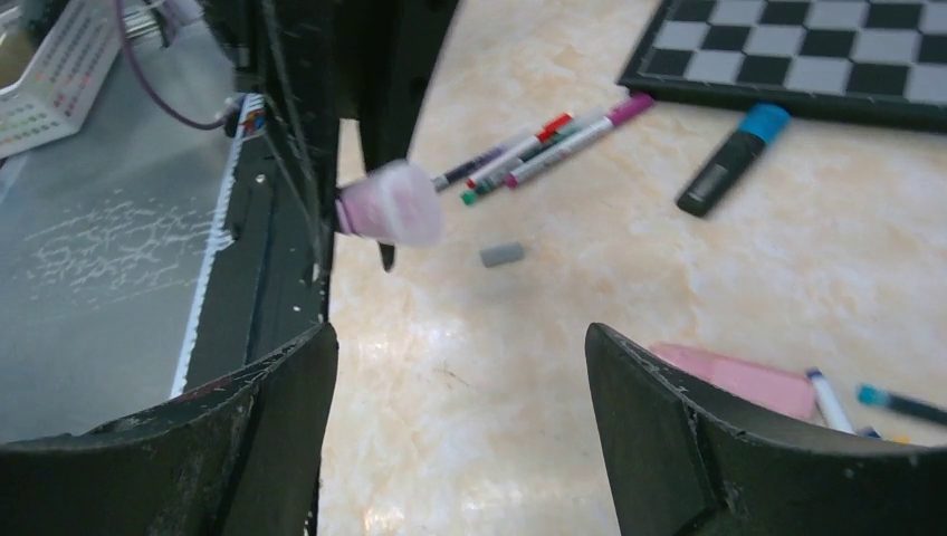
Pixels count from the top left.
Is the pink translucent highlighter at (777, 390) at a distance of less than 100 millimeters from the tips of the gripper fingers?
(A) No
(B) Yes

A

